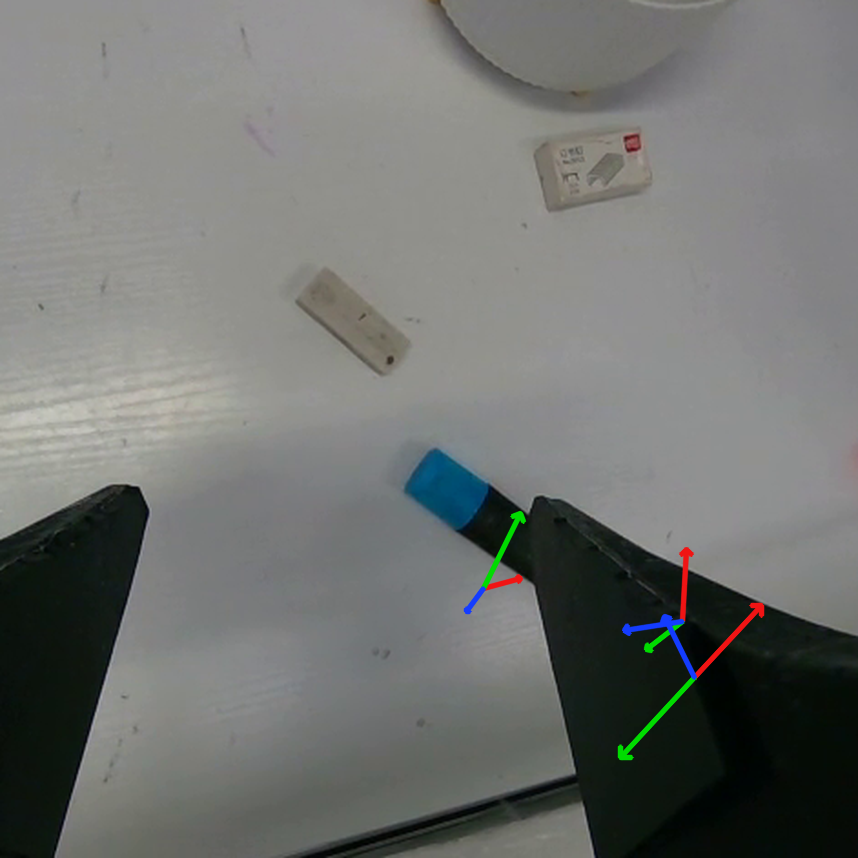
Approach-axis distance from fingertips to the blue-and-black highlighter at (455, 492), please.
4.2 inches
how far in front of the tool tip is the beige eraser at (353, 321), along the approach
6.7 inches
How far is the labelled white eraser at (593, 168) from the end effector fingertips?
10.9 inches
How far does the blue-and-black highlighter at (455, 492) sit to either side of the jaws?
Right: 1.9 inches
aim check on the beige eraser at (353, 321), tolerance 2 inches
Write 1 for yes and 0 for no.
0
